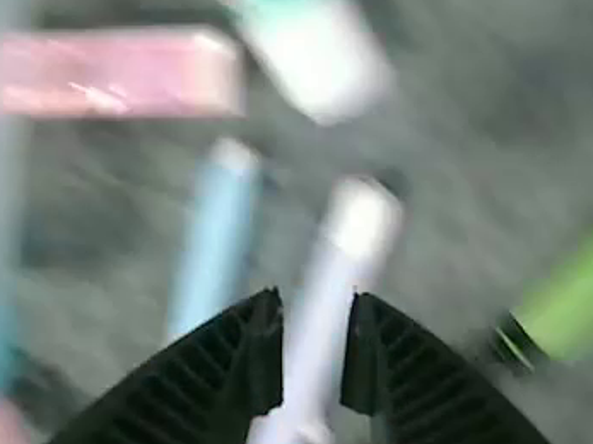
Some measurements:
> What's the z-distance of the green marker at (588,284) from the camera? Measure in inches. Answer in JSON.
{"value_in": 7.0}
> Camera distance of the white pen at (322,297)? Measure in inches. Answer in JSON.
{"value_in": 7.2}
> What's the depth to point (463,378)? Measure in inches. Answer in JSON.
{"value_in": 4.3}
